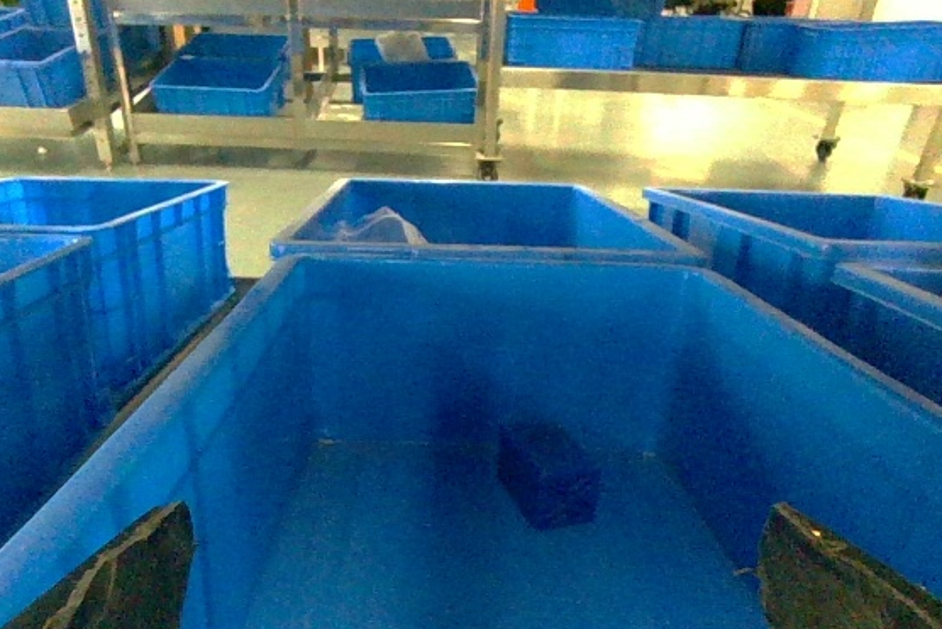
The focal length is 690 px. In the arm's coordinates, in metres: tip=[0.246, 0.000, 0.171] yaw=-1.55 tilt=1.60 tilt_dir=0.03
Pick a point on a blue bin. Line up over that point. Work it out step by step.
Blue bin: at (280, 350)
Spot straight below the gripper: below the image
Error right in the image: about -0.093 m
Error up in the image: about 0.317 m
Image right, in the arm's axes = (cos(yaw), sin(yaw)) = (cos(-1.55), sin(-1.55)) = (0.021, -1.000)
Image up, in the arm's axes = (-sin(yaw), cos(yaw)) = (1.000, 0.021)
Move = error right * image right + error up * image up = -0.093 * (0.021, -1.000) + 0.317 * (1.000, 0.021) = (0.315, 0.100) m
Goal = tip + move = (0.246, 0.000) + (0.315, 0.100) = (0.561, 0.100) m
Length of the move = sqrt(0.315^2 + 0.100^2) = 0.330 m
Lined up before the move (within 0.02 m)? 0.330 >= 0.02, so no
